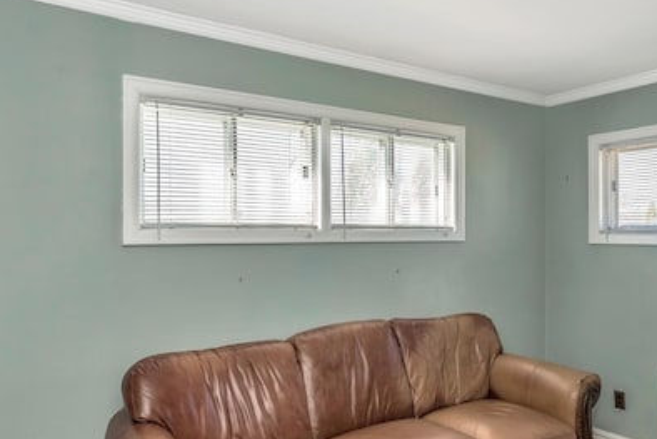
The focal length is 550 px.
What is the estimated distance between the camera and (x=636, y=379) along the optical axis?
11.0 feet

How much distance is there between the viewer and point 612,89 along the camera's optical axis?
3566 millimetres

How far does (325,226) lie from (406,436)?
1207mm

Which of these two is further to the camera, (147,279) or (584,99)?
(584,99)

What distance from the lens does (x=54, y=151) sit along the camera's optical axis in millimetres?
2520

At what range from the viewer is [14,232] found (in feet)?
7.98

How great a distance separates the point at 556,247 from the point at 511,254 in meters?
0.40

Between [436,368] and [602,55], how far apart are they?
6.69ft

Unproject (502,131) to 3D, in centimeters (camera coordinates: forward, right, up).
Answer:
(384, 124, 62)

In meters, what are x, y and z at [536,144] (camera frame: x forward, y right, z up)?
(4.03, 1.56, 0.56)

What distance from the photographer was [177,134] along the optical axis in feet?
9.11

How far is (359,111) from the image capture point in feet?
10.6

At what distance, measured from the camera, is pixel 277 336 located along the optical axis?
294 centimetres

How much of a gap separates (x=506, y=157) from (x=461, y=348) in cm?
145

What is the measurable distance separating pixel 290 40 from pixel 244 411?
6.16 feet

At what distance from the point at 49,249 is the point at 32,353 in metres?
0.43

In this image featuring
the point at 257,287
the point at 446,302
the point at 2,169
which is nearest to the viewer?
the point at 2,169

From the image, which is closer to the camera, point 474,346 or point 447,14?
point 447,14

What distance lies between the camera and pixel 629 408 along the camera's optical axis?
3366 millimetres

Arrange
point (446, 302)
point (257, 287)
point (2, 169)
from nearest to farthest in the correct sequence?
1. point (2, 169)
2. point (257, 287)
3. point (446, 302)

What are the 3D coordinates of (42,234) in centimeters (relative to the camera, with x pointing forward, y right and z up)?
(248, -118, -7)

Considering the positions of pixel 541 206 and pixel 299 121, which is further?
pixel 541 206

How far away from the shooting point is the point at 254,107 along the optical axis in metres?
2.93
